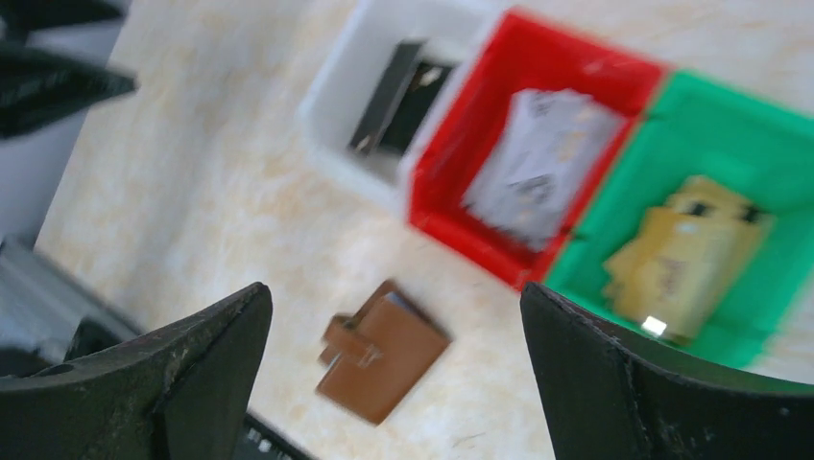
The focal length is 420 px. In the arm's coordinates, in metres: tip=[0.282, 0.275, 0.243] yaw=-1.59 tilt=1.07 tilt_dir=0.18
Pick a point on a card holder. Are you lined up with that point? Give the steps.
Card holder: pixel (388, 342)
Spot straight below the gripper: (485, 298)
Error right in the picture ≈ -0.079 m
Error up in the picture ≈ -0.038 m
Picture right, in the arm's axes = (cos(yaw), sin(yaw)) = (cos(-1.59), sin(-1.59)) = (-0.019, -1.000)
Picture up, in the arm's axes = (-sin(yaw), cos(yaw)) = (1.000, -0.019)
Move = error right × picture right + error up × picture up = -0.079 × (-0.019, -1.000) + (-0.038) × (1.000, -0.019) = (-0.036, 0.080) m
New position = tip + move = (0.282, 0.275) + (-0.036, 0.080) = (0.246, 0.355) m
Distance to move = √((-0.036)² + 0.080²) = 0.088 m
Lined up (within 0.02 m)? 0.088 ≥ 0.02, so no
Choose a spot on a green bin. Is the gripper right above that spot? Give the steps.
Green bin: pixel (716, 133)
Spot straight below the gripper: (485, 298)
Error right in the picture ≈ 0.170 m
Error up in the picture ≈ 0.113 m
Picture right, in the arm's axes = (cos(yaw), sin(yaw)) = (cos(-1.59), sin(-1.59)) = (-0.019, -1.000)
Picture up, in the arm's axes = (-sin(yaw), cos(yaw)) = (1.000, -0.019)
Move = error right × picture right + error up × picture up = 0.170 × (-0.019, -1.000) + 0.113 × (1.000, -0.019) = (0.110, -0.172) m
New position = tip + move = (0.282, 0.275) + (0.110, -0.172) = (0.392, 0.103) m
Distance to move = √(0.110² + (-0.172)²) = 0.204 m
Lined up (within 0.02 m)? 0.204 ≥ 0.02, so no
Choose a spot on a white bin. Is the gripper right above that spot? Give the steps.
White bin: pixel (453, 23)
Spot straight below the gripper: (485, 298)
Error right in the picture ≈ -0.012 m
Error up in the picture ≈ 0.229 m
Picture right, in the arm's axes = (cos(yaw), sin(yaw)) = (cos(-1.59), sin(-1.59)) = (-0.019, -1.000)
Picture up, in the arm's axes = (-sin(yaw), cos(yaw)) = (1.000, -0.019)
Move = error right × picture right + error up × picture up = -0.012 × (-0.019, -1.000) + 0.229 × (1.000, -0.019) = (0.229, 0.008) m
New position = tip + move = (0.282, 0.275) + (0.229, 0.008) = (0.511, 0.283) m
Distance to move = √(0.229² + 0.008²) = 0.229 m
Lined up (within 0.02 m)? 0.229 ≥ 0.02, so no
